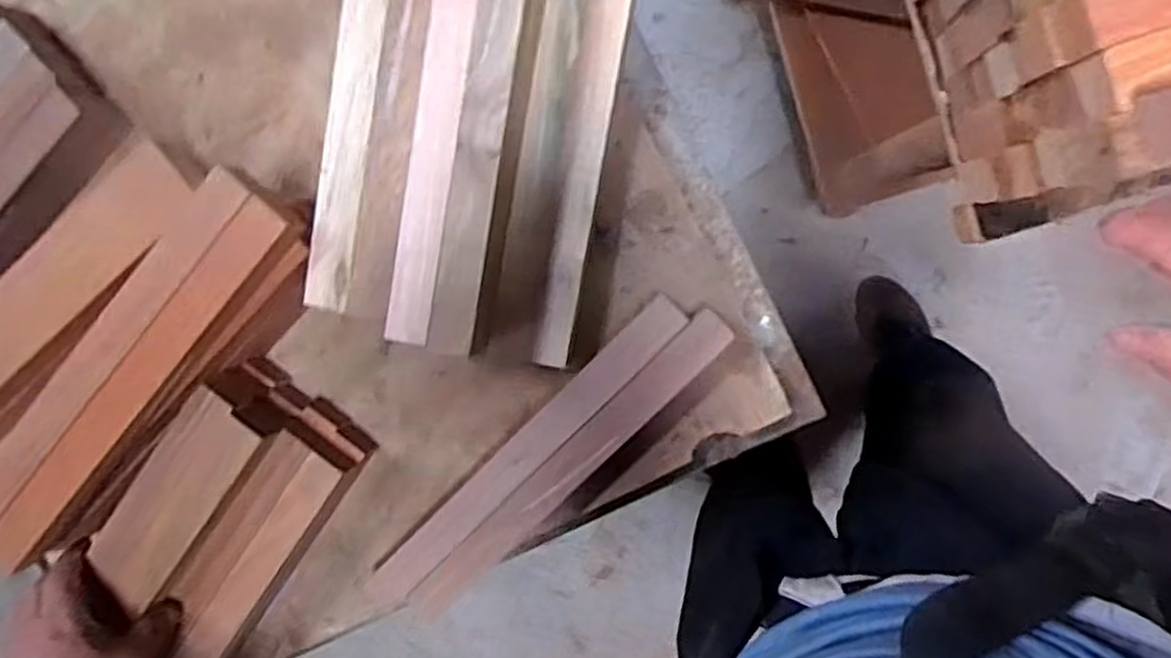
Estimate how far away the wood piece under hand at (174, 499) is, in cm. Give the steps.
Edges: (230, 406), (110, 584)
Actual span ≈ 15.3 cm
Span in pixels = √((230 - 110)² + (584 - 406)²) = 215 px
Focal length ≈ 770 px
Distance from the camera = focal length × actual span / span in pixels = 770 × 15.3 / 215 = 54.8 cm
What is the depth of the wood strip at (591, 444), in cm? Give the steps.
Edges: (420, 613), (722, 319)
Actual span ≈ 31.9 cm
Span in pixels = √((722 - 420)² + (613 - 319)²) = 421 px
Distance from the camera = focal length × actual span / span in pixels = 770 × 31.9 / 421 = 58.3 cm
